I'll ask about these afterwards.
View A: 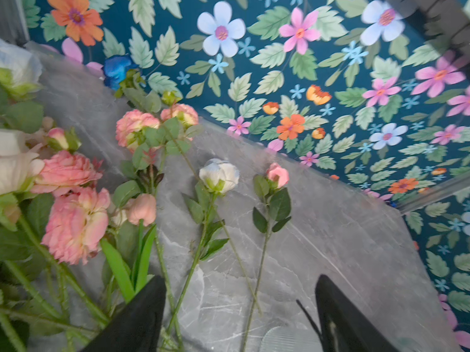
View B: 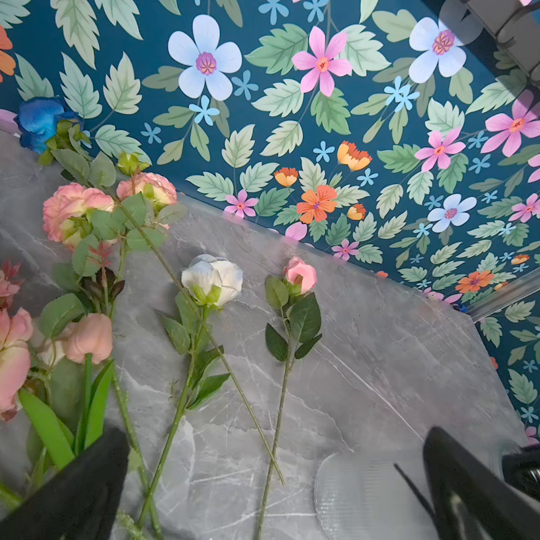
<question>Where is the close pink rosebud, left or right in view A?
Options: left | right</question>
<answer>left</answer>
